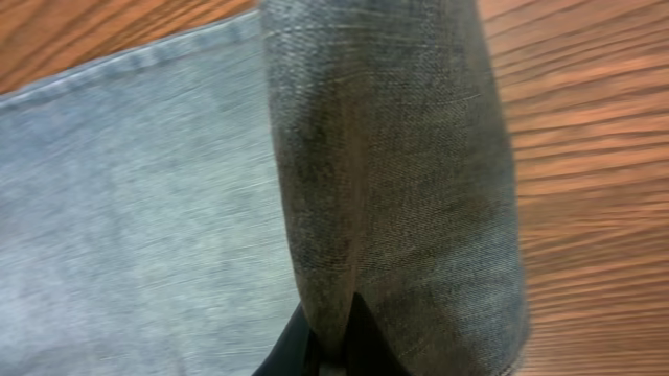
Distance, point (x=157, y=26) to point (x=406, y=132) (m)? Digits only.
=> 0.151
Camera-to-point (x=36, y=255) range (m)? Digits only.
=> 0.244
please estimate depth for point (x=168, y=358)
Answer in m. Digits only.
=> 0.228
